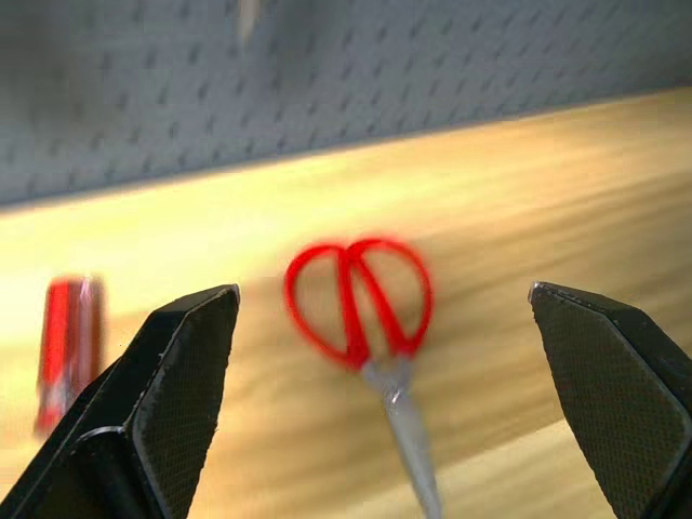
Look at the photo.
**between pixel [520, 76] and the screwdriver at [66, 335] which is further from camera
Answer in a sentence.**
Pixel [520, 76] lies farther out.

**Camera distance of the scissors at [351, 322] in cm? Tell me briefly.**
24.4 centimeters.

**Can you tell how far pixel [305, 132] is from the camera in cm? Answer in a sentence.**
It's about 34.0 centimeters away.

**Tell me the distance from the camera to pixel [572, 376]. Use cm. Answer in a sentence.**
The depth is 8.5 centimeters.

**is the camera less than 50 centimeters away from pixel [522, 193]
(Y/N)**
Y.

